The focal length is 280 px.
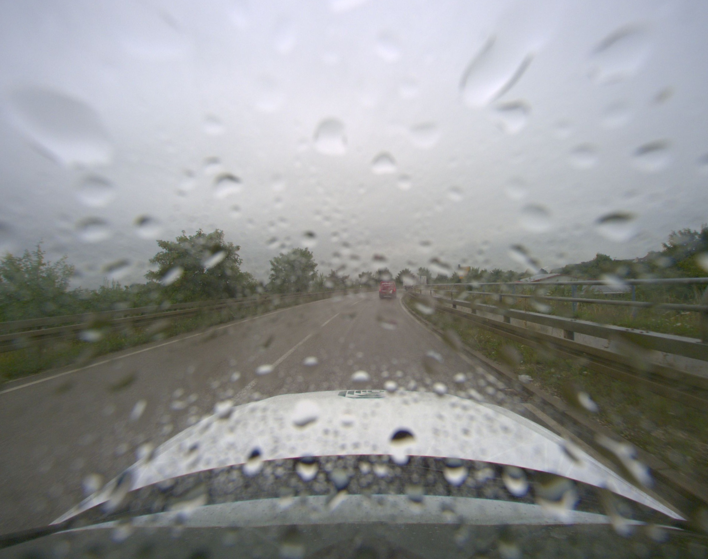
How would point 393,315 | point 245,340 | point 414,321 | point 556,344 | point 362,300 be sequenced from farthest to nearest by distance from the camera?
point 362,300 > point 393,315 > point 414,321 > point 245,340 > point 556,344

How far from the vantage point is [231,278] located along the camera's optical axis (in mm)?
18006

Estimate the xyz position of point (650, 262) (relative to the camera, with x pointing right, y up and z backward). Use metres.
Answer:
(30.75, 1.68, -28.83)

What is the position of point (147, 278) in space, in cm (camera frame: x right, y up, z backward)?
(-1255, 6, -1736)

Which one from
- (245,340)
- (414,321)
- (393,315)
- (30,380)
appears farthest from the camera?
(393,315)

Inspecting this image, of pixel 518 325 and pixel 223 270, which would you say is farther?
pixel 223 270

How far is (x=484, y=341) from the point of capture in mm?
6350

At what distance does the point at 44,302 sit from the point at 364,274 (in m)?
60.8

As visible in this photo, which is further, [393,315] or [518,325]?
[393,315]

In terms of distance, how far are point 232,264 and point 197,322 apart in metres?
8.04

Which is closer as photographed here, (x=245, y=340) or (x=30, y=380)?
(x=30, y=380)

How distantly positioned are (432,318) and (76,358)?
9.62 m

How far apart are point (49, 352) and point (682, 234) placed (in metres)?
41.4

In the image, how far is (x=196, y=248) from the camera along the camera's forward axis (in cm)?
1791

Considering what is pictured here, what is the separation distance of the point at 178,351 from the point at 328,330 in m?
4.24

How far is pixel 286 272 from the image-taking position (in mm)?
31036

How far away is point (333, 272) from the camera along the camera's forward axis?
50.8 m

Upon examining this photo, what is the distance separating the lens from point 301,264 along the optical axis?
3303cm

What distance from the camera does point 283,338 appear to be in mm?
7875

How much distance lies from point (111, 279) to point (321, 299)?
17.7m

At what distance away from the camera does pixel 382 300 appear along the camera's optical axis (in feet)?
91.8

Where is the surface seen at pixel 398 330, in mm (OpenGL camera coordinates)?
(1514, -1683, -9425)

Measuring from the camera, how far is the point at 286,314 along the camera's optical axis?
1455 cm
